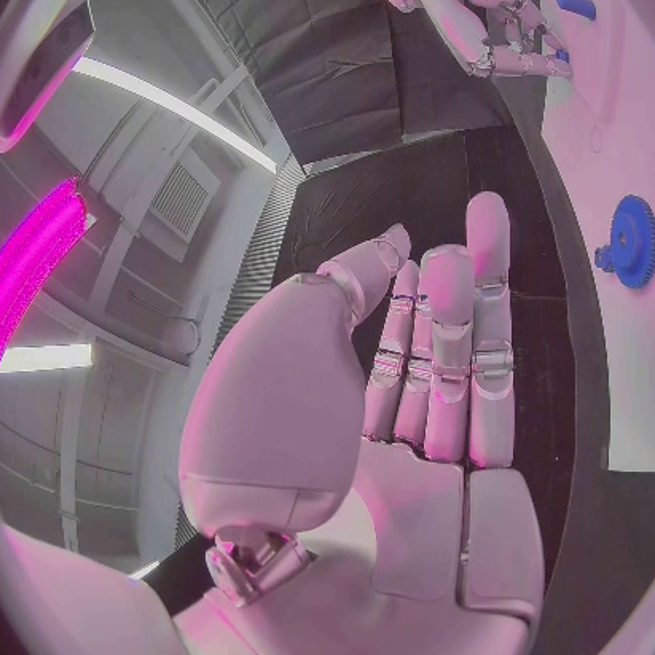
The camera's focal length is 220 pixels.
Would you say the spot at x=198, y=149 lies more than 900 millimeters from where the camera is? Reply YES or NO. YES
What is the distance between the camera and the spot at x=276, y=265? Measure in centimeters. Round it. The spot at x=276, y=265 sits about 140 centimeters away.
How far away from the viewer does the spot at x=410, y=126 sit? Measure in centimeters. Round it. That's 91 centimeters.
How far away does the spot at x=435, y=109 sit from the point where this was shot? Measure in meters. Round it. Close to 0.79 meters.
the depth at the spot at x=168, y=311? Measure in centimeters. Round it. I'd say 145 centimeters.
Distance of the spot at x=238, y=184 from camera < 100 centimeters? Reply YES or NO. NO
